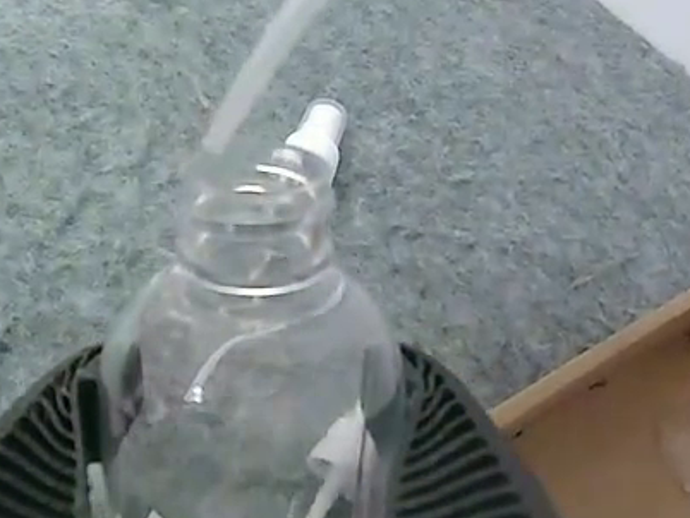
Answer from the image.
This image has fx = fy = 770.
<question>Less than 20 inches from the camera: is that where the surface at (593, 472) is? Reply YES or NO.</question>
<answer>YES</answer>
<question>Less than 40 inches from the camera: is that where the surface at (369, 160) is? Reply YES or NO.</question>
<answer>YES</answer>
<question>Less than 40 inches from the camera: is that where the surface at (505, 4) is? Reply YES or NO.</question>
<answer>YES</answer>
